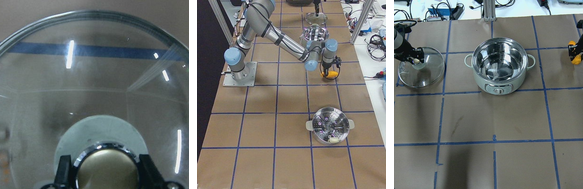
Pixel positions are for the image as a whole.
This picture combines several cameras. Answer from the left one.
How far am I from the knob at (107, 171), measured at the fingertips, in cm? Approx. 2.5 centimetres.
